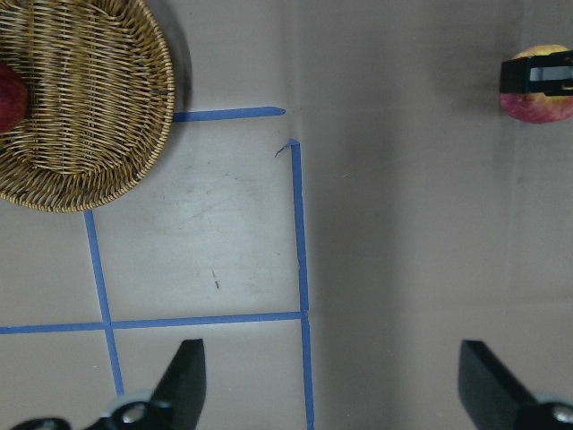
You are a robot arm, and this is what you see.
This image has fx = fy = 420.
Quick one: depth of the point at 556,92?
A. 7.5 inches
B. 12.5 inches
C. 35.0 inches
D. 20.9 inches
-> B.
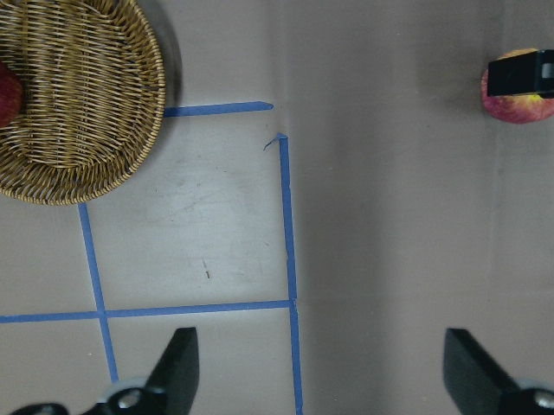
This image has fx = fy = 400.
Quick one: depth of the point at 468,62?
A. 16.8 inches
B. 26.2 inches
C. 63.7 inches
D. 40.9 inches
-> A.
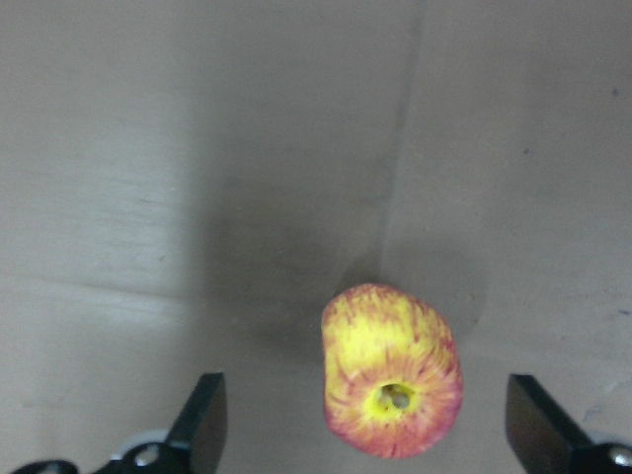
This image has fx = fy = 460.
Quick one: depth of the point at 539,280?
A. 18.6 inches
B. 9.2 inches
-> B.
